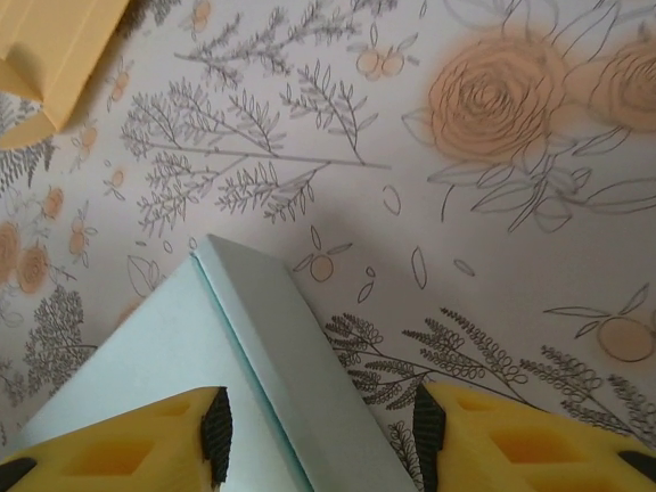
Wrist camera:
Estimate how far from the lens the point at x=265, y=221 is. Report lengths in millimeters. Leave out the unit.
172
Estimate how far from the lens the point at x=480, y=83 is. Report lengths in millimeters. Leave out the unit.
140
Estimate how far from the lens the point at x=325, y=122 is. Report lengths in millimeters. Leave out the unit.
167
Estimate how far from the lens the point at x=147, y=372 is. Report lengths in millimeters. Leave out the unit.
129
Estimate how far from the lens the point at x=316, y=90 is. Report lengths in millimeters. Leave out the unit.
172
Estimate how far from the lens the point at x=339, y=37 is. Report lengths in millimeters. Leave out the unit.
171
